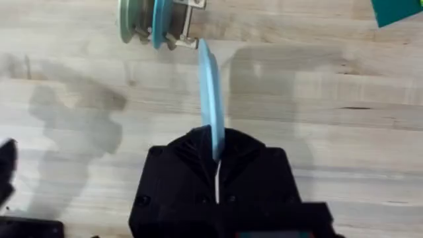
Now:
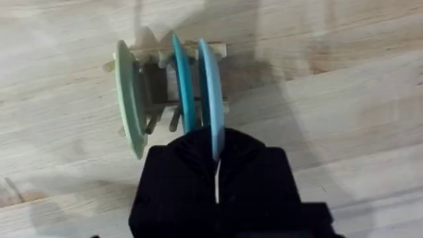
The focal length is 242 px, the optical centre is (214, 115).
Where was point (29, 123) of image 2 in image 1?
[60, 19]
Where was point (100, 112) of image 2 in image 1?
[109, 26]
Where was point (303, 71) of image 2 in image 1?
[254, 37]
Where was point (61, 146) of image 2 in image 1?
[74, 43]
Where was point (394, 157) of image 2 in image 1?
[315, 131]
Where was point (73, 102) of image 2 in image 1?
[94, 13]
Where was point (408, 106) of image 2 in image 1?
[328, 88]
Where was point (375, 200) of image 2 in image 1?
[295, 168]
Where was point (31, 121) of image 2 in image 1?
[62, 18]
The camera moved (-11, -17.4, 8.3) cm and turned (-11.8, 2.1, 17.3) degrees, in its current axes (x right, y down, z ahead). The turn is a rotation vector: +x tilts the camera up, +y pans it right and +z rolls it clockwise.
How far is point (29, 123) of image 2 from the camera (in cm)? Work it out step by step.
In image 1: (60, 19)
Lens distortion: small
With the camera's turn undone = (60, 19) rotated by (11.8, -2.1, -17.3) degrees = (0, 13)
Shift in y = 13 - 123 = -110 px
Pixels from centre = 13 - 115 = -102 px
Depth = (focal length * move down - pixels from centre * move ahead) / shift = (242 * (-17.4) - (-102) * 8.3) / (-110) = (-4210.8 - (-846.6)) / (-110) = -3364.2 / (-110) = 30.6 cm
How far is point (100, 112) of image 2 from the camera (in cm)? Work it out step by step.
In image 1: (109, 26)
Lens distortion: small
With the camera's turn undone = (109, 26) rotated by (11.8, -2.1, -17.3) degrees = (56, 5)
Shift in y = 5 - 112 = -107 px
Pixels from centre = 5 - 115 = -110 px
Depth = (focal length * move down - pixels from centre * move ahead) / shift = (242 * (-17.4) - (-110) * 8.3) / (-107) = (-4210.8 - (-913)) / (-107) = -3297.8 / (-107) = 30.8 cm
